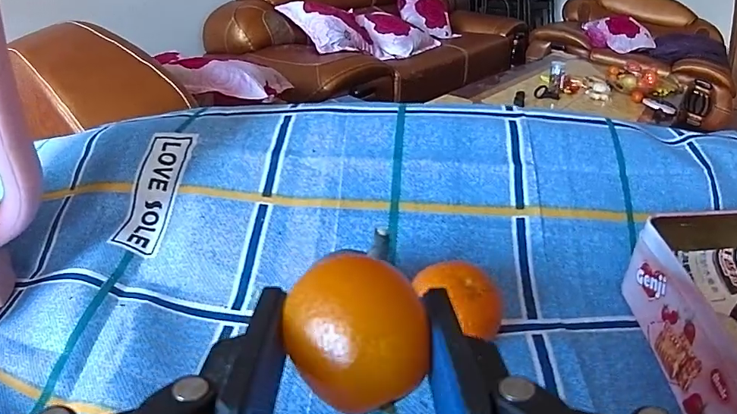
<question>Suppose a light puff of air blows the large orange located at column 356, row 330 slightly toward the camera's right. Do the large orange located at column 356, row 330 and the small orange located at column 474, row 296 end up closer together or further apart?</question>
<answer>closer together</answer>
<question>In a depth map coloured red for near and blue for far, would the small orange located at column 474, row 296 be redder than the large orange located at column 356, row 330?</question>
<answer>no</answer>
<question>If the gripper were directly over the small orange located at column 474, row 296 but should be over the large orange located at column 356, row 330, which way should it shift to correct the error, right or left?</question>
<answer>left</answer>
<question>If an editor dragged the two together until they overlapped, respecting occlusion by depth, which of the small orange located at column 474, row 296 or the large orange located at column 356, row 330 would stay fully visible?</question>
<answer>the large orange</answer>
